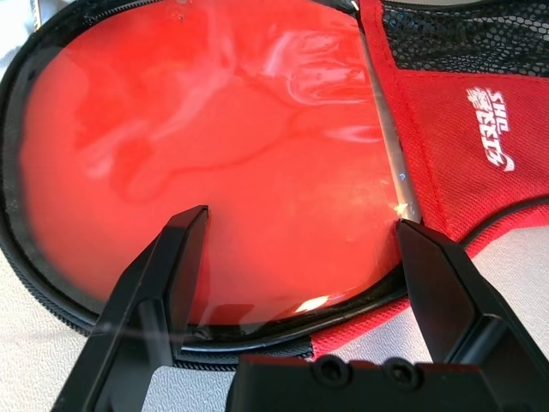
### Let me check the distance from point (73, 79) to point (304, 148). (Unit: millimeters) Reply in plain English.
Roughly 110 millimetres in a straight line.

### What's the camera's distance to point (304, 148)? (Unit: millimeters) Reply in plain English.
Around 144 millimetres.

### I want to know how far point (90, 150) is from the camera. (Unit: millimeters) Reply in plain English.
That's 141 millimetres.

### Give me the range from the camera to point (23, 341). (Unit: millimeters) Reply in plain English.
Maybe 131 millimetres.

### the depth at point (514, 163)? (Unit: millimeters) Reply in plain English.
150 millimetres from the camera.

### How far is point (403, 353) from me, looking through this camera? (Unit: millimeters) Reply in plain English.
It's roughly 136 millimetres from the lens.

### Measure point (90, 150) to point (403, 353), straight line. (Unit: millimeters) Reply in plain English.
Close to 154 millimetres.

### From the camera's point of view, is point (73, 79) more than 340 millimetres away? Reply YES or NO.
NO

